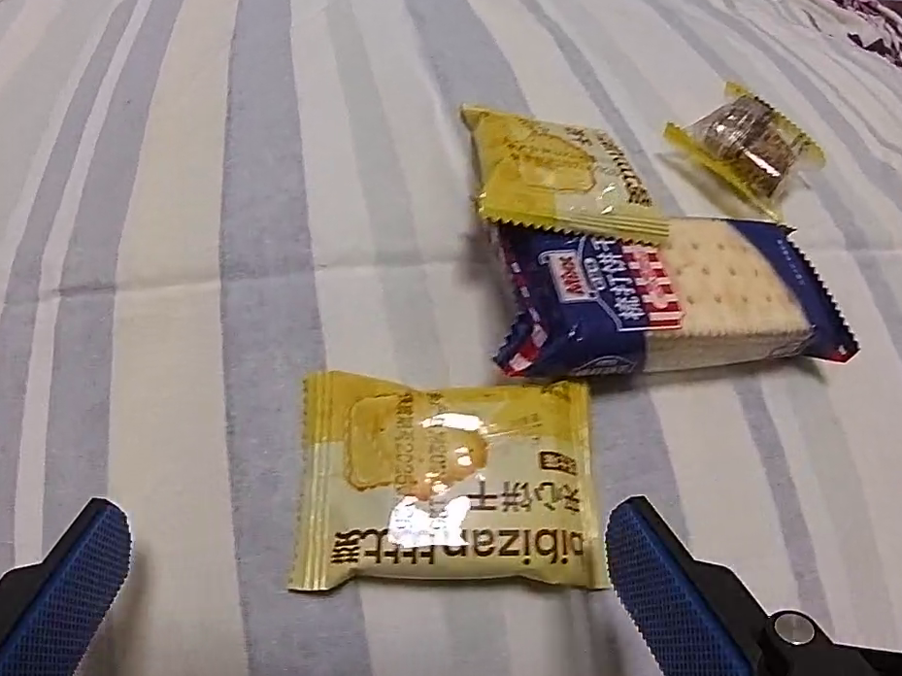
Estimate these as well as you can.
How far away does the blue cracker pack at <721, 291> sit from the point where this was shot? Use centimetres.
14.8

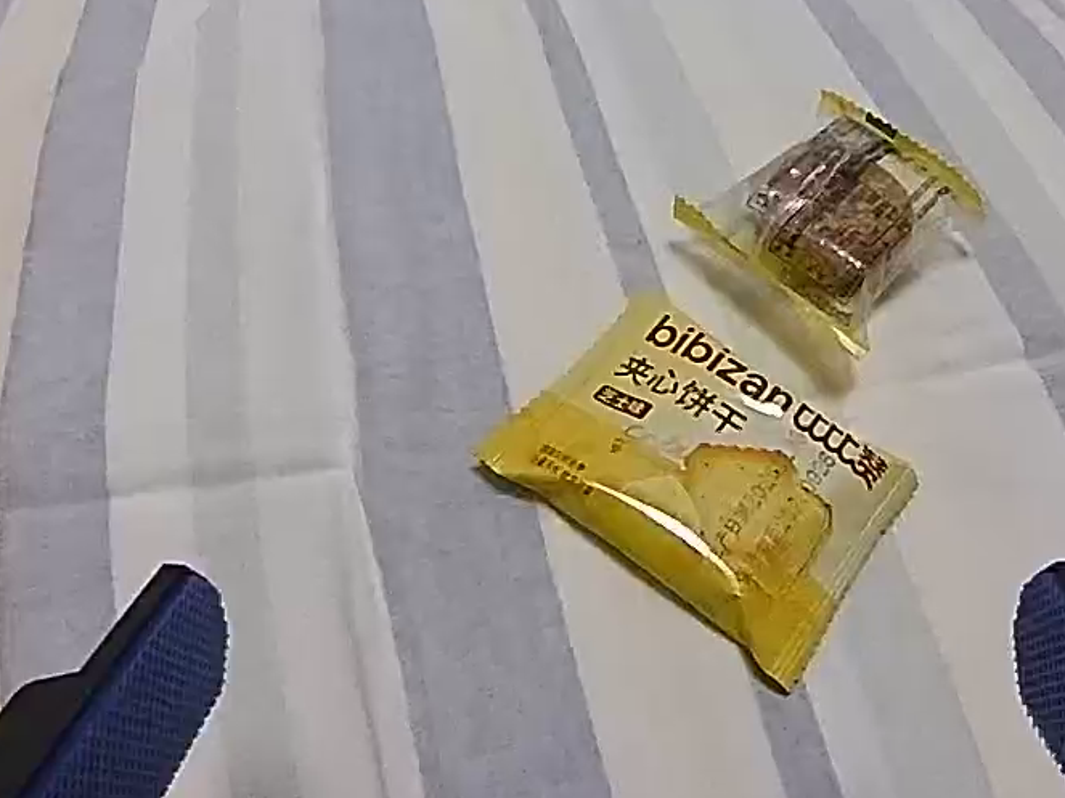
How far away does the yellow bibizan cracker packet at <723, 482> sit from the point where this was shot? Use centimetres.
19.3

